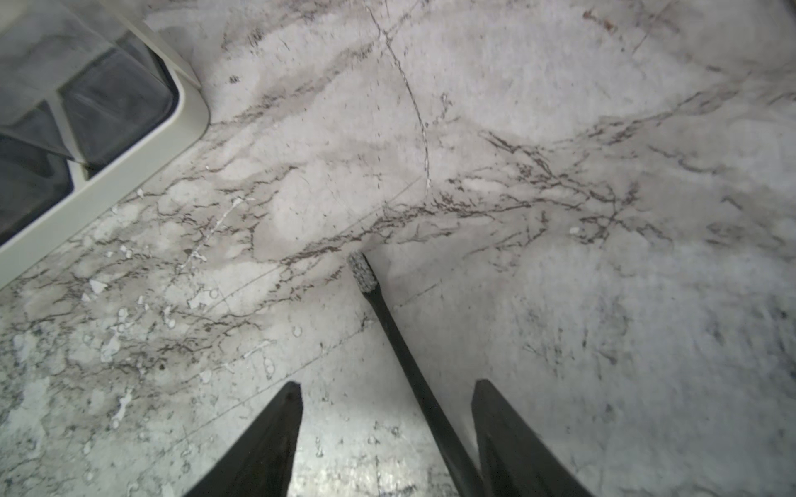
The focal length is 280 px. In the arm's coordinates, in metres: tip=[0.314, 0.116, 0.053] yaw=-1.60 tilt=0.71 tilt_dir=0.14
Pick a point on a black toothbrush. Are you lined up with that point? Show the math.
Black toothbrush: at (401, 345)
Spot straight below the gripper: (401, 375)
Offset right in the image ≈ 0.001 m
Offset up in the image ≈ 0.013 m
Image right, in the arm's axes = (cos(yaw), sin(yaw)) = (cos(-1.60), sin(-1.60)) = (-0.029, -1.000)
Image up, in the arm's axes = (-sin(yaw), cos(yaw)) = (1.000, -0.029)
Move = offset right × image right + offset up × image up = 0.001 × (-0.029, -1.000) + 0.013 × (1.000, -0.029) = (0.013, -0.001) m
Goal = tip + move = (0.314, 0.116) + (0.013, -0.001) = (0.327, 0.115) m
Distance to move = √(0.013² + (-0.001)²) = 0.013 m
Lined up (within 0.02 m)? 0.013 < 0.02, so yes
